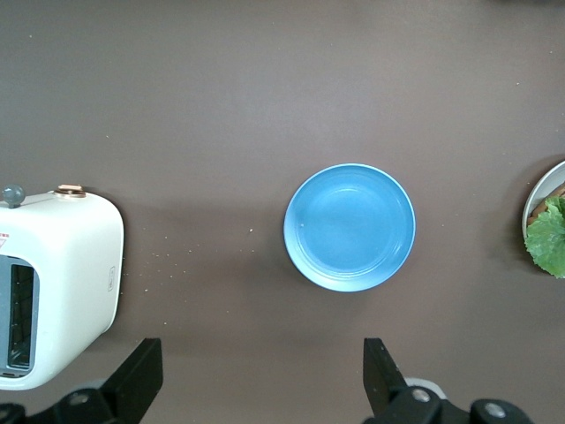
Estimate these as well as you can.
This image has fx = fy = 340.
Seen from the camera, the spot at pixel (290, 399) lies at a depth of 23.4in.
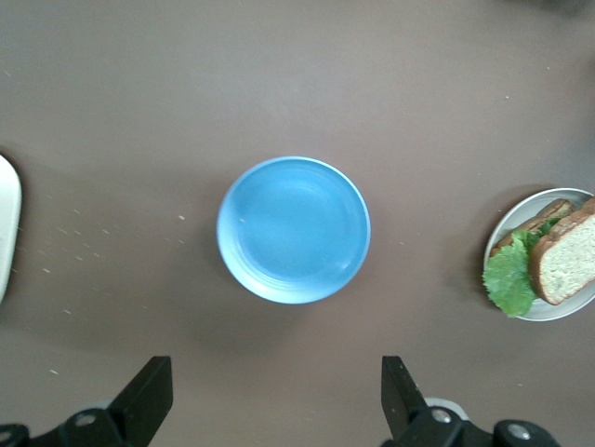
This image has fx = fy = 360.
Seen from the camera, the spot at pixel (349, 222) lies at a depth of 19.0in.
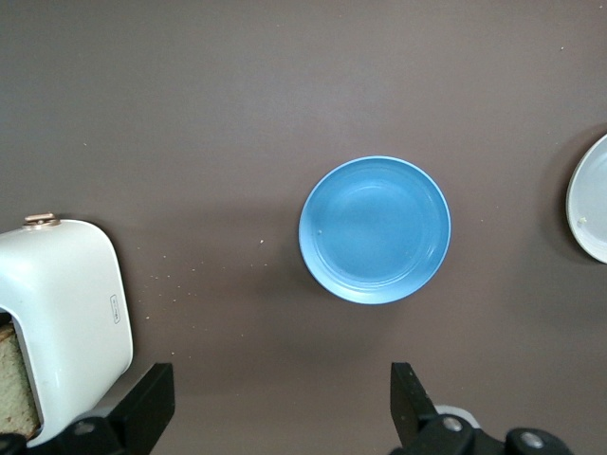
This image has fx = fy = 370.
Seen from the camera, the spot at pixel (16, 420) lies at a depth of 13.9in.
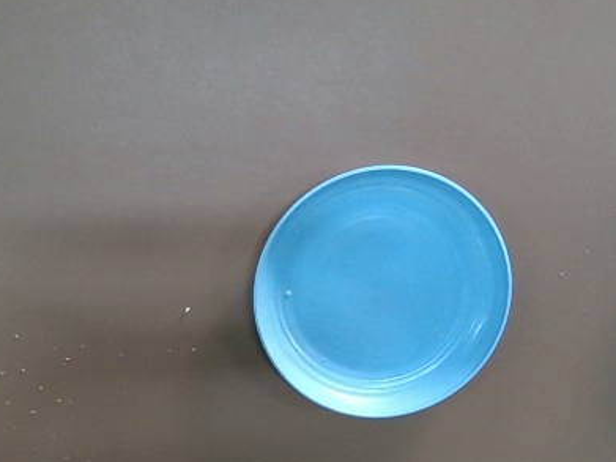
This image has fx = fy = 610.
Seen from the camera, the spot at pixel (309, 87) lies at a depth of 18.1in.
